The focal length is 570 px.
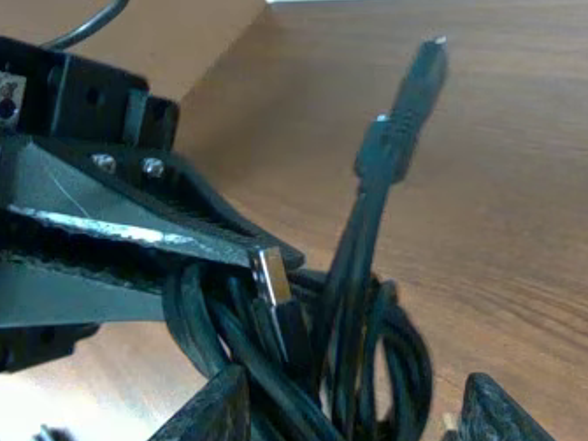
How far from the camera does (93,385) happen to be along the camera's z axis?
2.280 ft

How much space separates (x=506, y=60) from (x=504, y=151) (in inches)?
5.77

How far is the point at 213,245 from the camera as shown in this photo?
0.149 meters

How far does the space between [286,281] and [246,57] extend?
93.9 centimetres

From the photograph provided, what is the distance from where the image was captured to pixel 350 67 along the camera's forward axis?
812 mm

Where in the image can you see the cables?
[329,345]

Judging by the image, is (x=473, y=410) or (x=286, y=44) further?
(x=286, y=44)

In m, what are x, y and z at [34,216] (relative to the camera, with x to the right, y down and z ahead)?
(-0.068, -0.001, 0.160)

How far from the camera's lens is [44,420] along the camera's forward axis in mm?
706

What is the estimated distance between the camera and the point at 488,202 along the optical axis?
52.7 centimetres

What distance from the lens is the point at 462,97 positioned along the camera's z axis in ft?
2.098

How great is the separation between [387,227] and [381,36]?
365 millimetres

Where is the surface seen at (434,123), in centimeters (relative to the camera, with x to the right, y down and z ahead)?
(16.2, -11.1, 64.0)

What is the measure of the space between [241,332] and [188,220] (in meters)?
0.038

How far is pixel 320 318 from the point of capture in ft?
0.467

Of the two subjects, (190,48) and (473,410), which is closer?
(473,410)

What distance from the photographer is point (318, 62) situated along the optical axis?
2.861ft

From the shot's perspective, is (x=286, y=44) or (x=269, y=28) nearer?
(x=286, y=44)
